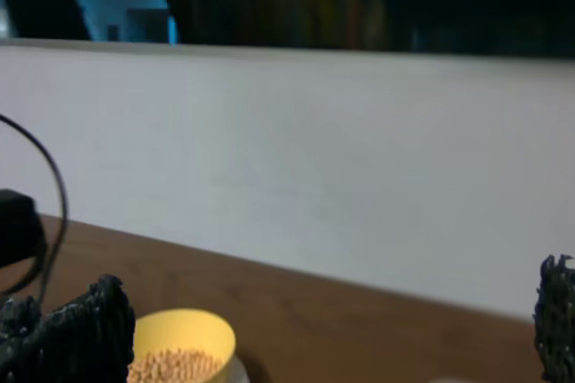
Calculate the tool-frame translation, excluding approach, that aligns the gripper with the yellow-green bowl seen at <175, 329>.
15.9 cm left, 26.4 cm down
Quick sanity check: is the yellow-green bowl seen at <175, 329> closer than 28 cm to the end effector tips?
No
